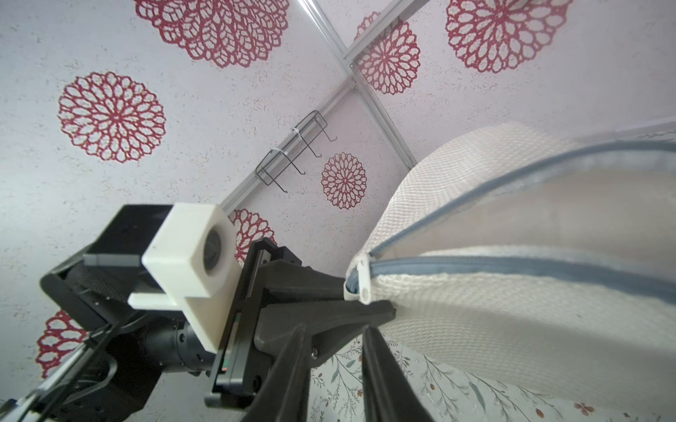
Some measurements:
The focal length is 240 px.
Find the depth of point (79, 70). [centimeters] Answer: Around 46.1 centimeters.
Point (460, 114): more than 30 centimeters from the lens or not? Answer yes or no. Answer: yes
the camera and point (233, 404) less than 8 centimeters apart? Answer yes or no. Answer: no
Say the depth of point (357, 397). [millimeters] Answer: About 429 millimeters.
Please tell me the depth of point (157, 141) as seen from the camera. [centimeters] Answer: 52.4 centimeters.
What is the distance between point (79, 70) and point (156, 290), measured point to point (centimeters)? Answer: ~61.3 centimeters
